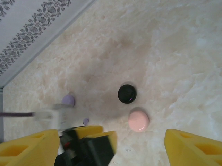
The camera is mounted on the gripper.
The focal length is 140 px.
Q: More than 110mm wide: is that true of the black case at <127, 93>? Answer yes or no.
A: no
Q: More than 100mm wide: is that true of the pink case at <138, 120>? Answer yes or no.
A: no
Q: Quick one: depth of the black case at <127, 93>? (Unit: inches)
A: 13.3in
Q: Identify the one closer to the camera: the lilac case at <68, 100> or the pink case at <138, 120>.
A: the pink case
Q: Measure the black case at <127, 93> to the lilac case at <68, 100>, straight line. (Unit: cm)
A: 21.2cm
